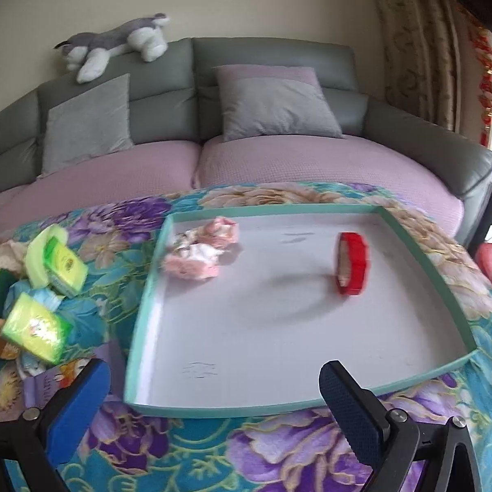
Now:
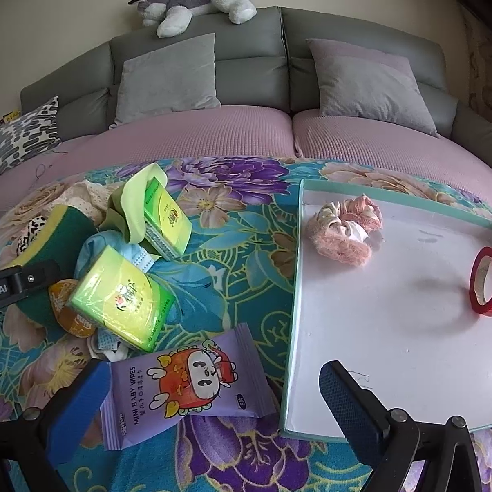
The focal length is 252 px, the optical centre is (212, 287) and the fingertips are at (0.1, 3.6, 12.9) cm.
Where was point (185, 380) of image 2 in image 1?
[72, 379]
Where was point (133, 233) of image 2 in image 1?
[36, 281]
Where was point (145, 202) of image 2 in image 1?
[45, 257]
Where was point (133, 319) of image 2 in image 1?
[42, 342]
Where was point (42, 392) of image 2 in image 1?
out of view
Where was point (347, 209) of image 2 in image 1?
[202, 233]
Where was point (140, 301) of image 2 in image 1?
[46, 329]
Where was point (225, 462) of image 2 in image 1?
[109, 438]
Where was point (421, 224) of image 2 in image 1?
[289, 227]
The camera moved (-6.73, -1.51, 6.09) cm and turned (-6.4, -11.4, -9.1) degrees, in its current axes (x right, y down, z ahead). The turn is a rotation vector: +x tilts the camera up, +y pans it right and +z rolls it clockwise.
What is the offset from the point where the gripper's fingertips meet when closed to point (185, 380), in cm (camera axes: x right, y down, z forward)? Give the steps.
Same point in image 1: (72, 379)
Lens distortion: too large to triangulate
Depth by eye ≈ 13.1 cm
Right of the camera ≈ -1.5 cm
Down from the camera ≈ 5.1 cm
From the fingertips = (right, down, depth) - fingertips = (-1.5, 5.1, 13.1) - (0.1, 3.6, 12.9) = (-1.6, 1.5, 0.2) cm
Between the fingers? maybe
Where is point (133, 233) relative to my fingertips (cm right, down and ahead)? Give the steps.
Same point in image 1: (36, 281)
Lens distortion: too large to triangulate
Depth by eye ≈ 16.3 cm
Right of the camera ≈ -5.4 cm
Down from the camera ≈ -3.7 cm
From the fingertips = (right, down, depth) - fingertips = (-5.4, -3.7, 16.3) - (0.1, 3.6, 12.9) = (-5.5, -7.3, 3.4) cm
Between the fingers? no
